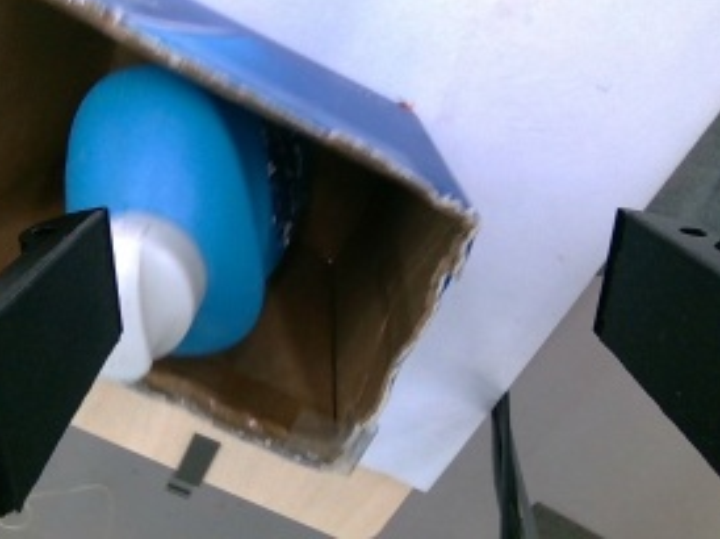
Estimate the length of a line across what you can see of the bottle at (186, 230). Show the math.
Physical span ~ 8.1 cm
Edges: (150, 65), (213, 350)
Apparent span = sqrt((213 - 150)**2 + (350 - 65)**2) = 292 px
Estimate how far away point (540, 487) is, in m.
1.240
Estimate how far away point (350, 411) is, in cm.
18.8
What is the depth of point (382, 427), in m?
0.381
